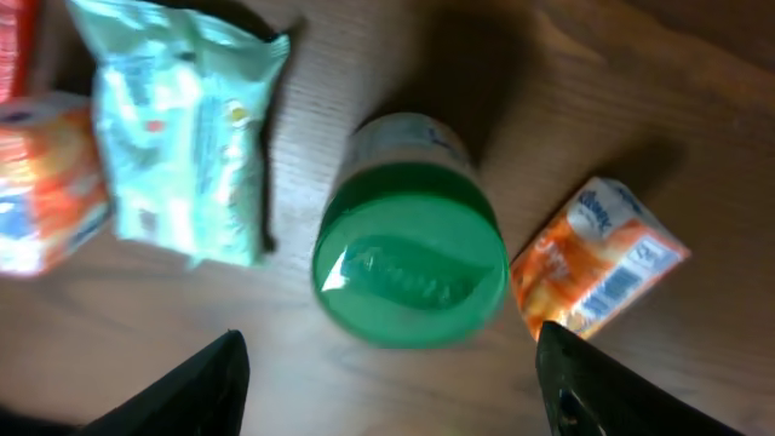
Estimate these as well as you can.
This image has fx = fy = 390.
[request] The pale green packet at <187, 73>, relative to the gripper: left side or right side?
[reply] left
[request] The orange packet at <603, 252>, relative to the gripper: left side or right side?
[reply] right
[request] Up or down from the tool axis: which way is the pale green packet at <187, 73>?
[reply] up
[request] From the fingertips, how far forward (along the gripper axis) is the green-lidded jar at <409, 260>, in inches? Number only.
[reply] 1.4
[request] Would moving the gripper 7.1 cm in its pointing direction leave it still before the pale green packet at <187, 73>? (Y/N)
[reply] Y.
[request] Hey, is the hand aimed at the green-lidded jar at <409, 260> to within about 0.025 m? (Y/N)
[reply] Y.
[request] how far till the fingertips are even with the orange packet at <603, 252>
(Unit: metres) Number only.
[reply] 0.075
